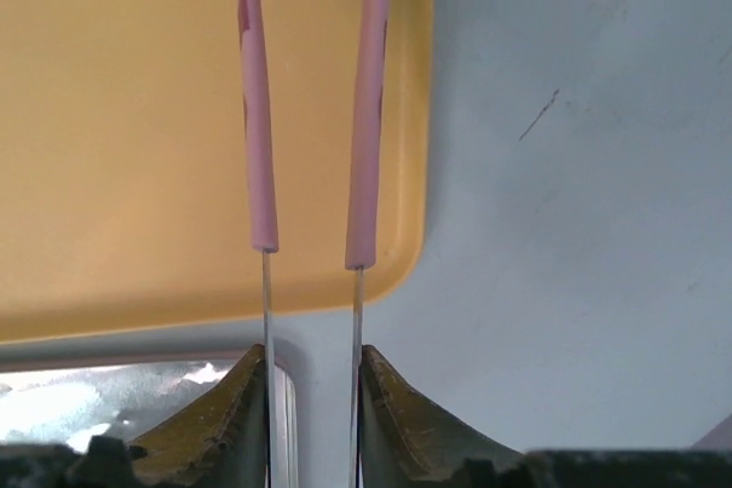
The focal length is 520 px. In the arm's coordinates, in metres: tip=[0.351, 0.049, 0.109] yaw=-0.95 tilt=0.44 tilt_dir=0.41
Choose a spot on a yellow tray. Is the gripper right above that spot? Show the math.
Yellow tray: pixel (22, 211)
Spot straight below the gripper: (292, 233)
Offset right in the picture ≈ -0.116 m
Offset up in the picture ≈ 0.015 m
Picture right, in the arm's axes = (cos(yaw), sin(yaw)) = (cos(-0.95), sin(-0.95)) = (0.582, -0.813)
Picture up, in the arm's axes = (-sin(yaw), cos(yaw)) = (0.813, 0.582)
Move = offset right × picture right + offset up × picture up = -0.116 × (0.582, -0.813) + 0.015 × (0.813, 0.582) = (-0.055, 0.103) m
Target = tip + move = (0.351, 0.049) + (-0.055, 0.103) = (0.296, 0.152) m
Length of the move = √((-0.055)² + 0.103²) = 0.117 m
Lined up (within 0.02 m)? 0.117 ≥ 0.02, so no
